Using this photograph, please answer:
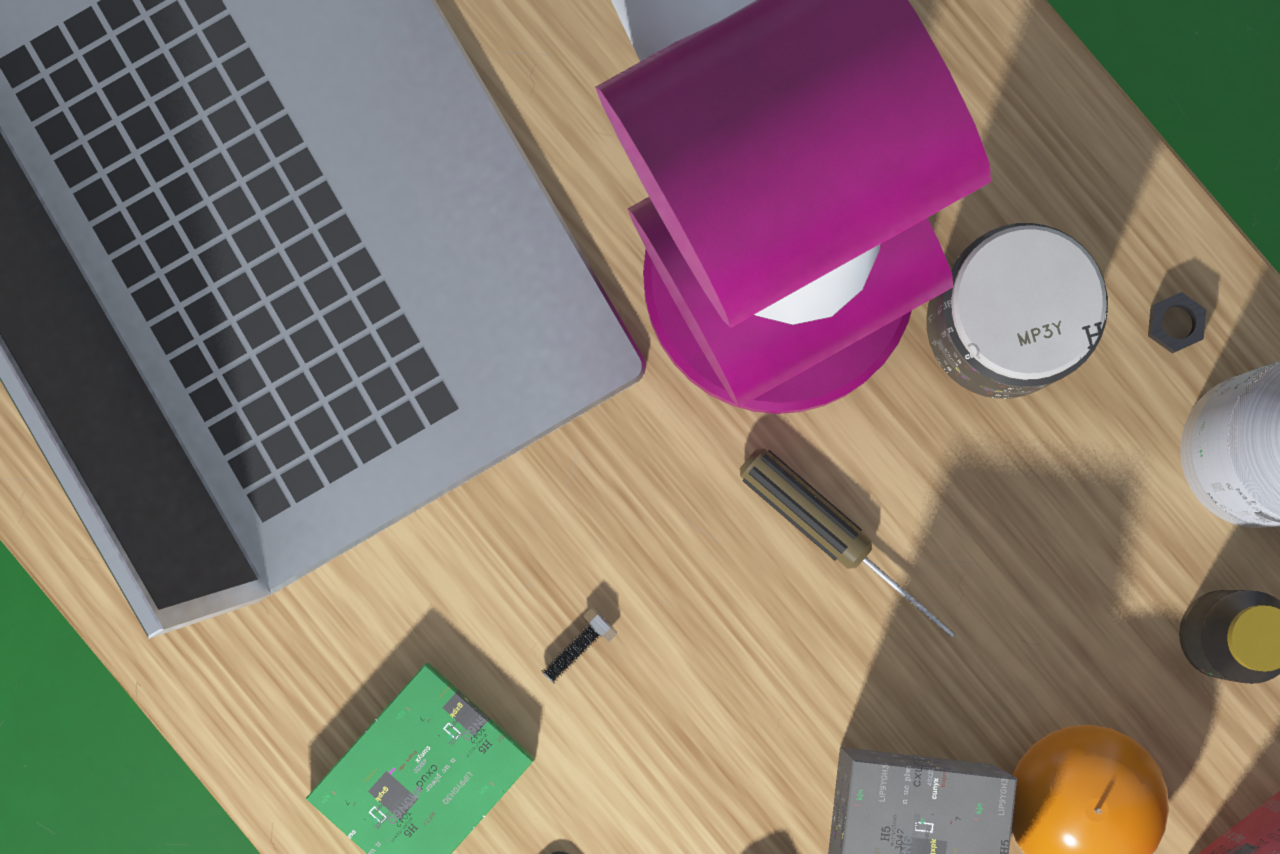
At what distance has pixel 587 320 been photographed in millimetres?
1744

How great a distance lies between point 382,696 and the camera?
174.9 cm

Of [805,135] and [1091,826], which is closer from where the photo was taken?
[805,135]

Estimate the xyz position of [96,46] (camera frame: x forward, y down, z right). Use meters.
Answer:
(1.751, -0.187, -0.267)

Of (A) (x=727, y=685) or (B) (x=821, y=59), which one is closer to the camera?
(B) (x=821, y=59)

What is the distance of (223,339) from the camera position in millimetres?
1744

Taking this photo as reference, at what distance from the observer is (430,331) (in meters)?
1.744

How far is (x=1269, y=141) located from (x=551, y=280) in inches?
39.82

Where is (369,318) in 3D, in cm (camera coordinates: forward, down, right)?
(174.4, -5.3, -13.3)

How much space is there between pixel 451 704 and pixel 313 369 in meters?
0.178

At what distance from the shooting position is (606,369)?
1.743 metres

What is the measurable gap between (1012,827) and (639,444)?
261 mm

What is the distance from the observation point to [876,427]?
5.750 feet

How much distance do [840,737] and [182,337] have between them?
37.8 cm

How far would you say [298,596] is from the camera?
1.751 metres

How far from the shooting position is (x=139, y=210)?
5.730ft

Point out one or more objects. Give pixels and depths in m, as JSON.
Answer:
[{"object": "laptop", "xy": [274, 282], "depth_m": 1.745}, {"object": "screwdriver", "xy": [817, 518], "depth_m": 1.732}]
